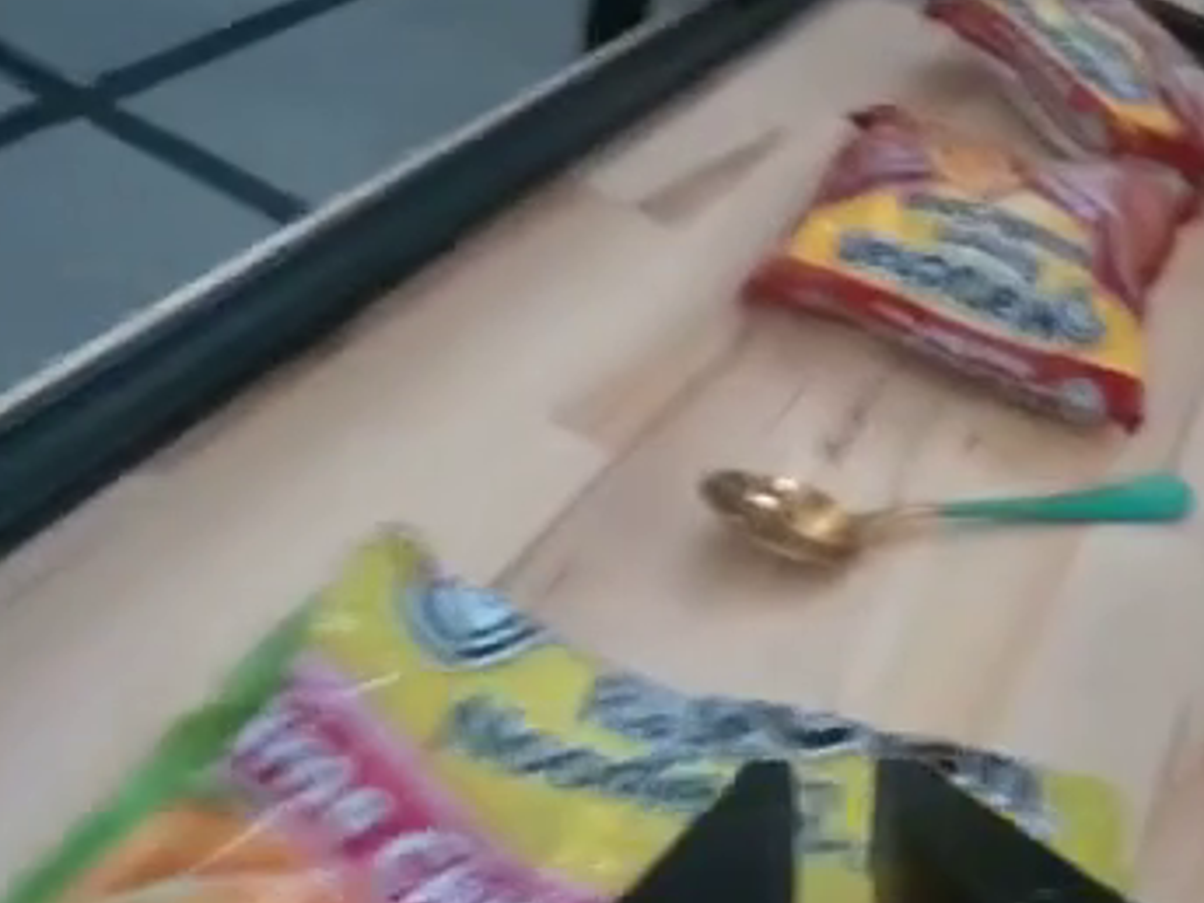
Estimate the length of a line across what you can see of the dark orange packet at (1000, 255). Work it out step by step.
True span ~ 11.9 cm
Endpoints: (815, 194), (1144, 303)
Apparent span = sqrt((1144 - 815)**2 + (303 - 194)**2) = 347 px
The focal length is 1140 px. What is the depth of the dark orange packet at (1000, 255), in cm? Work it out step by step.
Distance = focal length * true span / apparent span = 1140 * 11.9 / 347 = 39.1 cm
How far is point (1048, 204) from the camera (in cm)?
37.9
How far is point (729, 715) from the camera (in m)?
0.278
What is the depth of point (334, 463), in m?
0.308
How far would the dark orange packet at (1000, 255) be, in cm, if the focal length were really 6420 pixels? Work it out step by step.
Distance = focal length * true span / apparent span = 6420 * 11.9 / 347 = 220.2 cm
